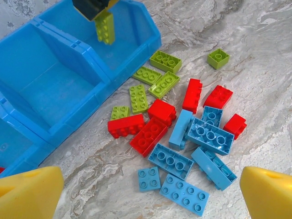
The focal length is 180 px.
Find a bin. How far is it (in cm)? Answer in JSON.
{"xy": [69, 87], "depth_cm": 41.9}
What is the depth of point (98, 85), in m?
0.335
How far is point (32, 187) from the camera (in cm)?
7.2
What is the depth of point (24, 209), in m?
0.068
